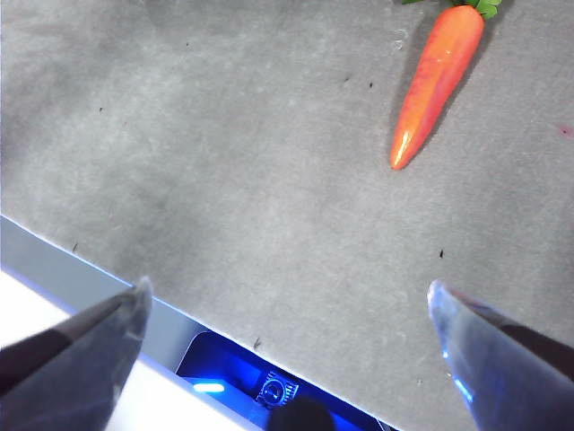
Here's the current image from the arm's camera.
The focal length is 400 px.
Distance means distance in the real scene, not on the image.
Going straight from the spot at (x=91, y=101) to the spot at (x=315, y=293) covers 13 in.
The camera's distance to the spot at (x=91, y=101) comes out to 18 in.
Depth comparison of the spot at (x=255, y=265) and the spot at (x=528, y=204): the farther is the spot at (x=255, y=265).
The spot at (x=312, y=339) is at a depth of 13 in.
